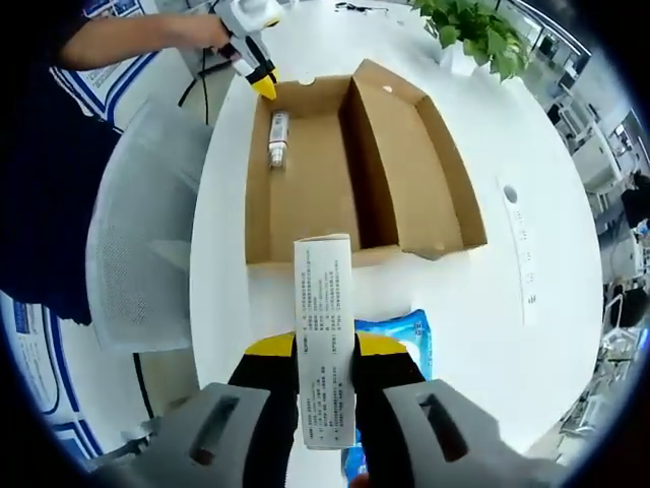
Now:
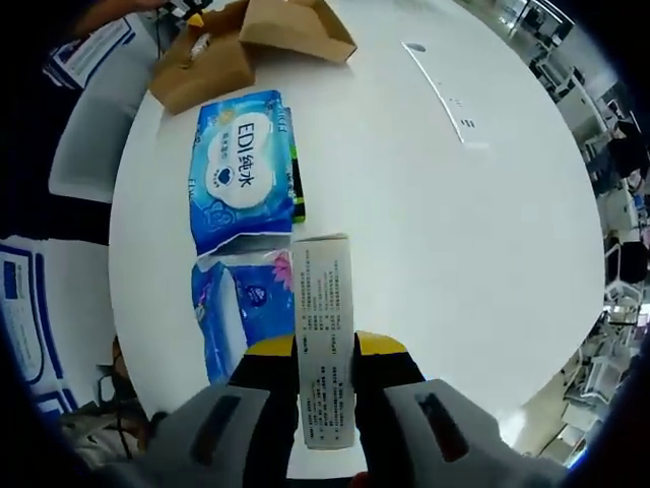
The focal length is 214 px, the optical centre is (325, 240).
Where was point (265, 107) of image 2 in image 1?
[415, 336]
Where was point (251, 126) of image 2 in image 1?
hidden
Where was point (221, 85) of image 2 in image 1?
hidden
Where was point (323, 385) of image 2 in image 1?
moved
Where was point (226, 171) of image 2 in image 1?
hidden
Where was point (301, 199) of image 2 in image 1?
hidden
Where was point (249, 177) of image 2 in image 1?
hidden
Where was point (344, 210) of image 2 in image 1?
hidden
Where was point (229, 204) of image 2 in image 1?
hidden
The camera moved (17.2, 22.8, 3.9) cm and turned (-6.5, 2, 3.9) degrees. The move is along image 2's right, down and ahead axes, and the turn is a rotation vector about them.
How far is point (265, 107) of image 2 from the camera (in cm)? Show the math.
Same point in image 1: (415, 336)
Lens distortion: too large to triangulate
Estimated depth: about 19.6 cm
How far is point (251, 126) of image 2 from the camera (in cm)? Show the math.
Same point in image 1: hidden, so can't triangulate
Estimated depth: about 19.2 cm
